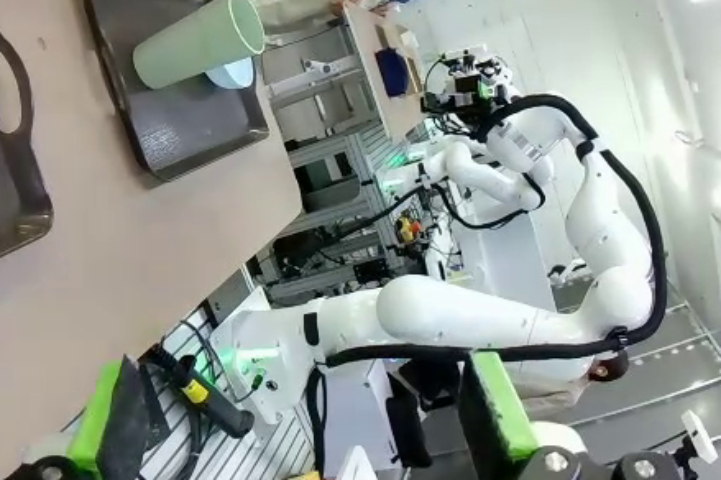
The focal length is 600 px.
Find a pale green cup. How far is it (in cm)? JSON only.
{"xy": [217, 35], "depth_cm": 68.8}
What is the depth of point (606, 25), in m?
4.330
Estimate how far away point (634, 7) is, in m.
3.657
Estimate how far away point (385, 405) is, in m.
2.411
